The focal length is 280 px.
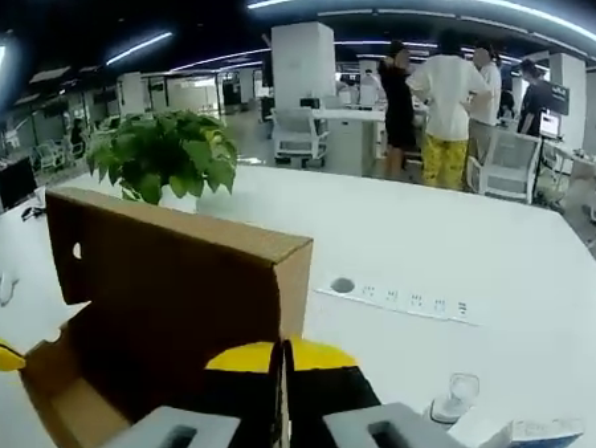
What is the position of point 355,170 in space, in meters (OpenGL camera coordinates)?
(0.640, 0.589, -2.999)

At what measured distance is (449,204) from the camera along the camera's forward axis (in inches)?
29.76

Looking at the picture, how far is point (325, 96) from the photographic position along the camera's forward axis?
4959 millimetres

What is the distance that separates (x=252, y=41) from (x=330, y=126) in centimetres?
373.3

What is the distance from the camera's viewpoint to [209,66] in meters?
5.137

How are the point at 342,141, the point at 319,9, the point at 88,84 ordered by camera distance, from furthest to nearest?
the point at 88,84, the point at 319,9, the point at 342,141

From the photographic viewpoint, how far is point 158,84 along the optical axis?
502.2 cm

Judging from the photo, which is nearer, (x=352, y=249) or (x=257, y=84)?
(x=352, y=249)

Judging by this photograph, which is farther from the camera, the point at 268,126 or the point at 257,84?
the point at 257,84

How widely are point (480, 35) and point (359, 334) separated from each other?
6.393 meters

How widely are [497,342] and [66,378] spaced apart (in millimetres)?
613

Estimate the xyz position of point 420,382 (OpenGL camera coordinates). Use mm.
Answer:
(156, -197, -284)

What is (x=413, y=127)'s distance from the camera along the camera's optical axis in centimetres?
227.7

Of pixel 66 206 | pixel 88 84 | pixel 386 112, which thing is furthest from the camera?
pixel 88 84

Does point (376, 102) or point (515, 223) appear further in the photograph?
point (376, 102)

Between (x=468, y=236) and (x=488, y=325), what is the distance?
0.965 ft

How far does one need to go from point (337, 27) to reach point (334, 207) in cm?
580.3

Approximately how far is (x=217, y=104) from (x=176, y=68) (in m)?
1.325

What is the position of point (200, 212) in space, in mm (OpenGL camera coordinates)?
(-273, 31, -751)

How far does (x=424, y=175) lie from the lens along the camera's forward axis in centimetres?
225.0

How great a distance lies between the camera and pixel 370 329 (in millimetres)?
375

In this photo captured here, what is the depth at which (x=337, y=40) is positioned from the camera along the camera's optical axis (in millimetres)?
5403

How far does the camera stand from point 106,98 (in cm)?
495.1
